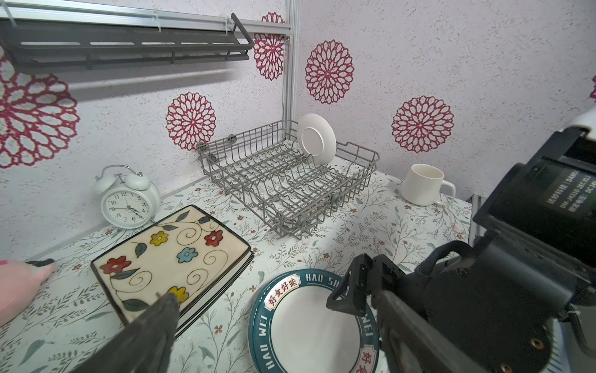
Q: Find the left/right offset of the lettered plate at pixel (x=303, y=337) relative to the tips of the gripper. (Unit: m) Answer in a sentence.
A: With respect to the gripper tips, the lateral displacement of the lettered plate at pixel (x=303, y=337) is 0.039 m to the right.
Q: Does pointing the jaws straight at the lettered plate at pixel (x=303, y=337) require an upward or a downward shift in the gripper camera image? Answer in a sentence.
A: As shown by the wrist cam, the gripper reaches the lettered plate at pixel (x=303, y=337) in aim by moving down.
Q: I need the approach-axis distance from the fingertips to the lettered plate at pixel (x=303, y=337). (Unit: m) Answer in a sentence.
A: The along-axis distance from the fingertips to the lettered plate at pixel (x=303, y=337) works out to 0.130 m.
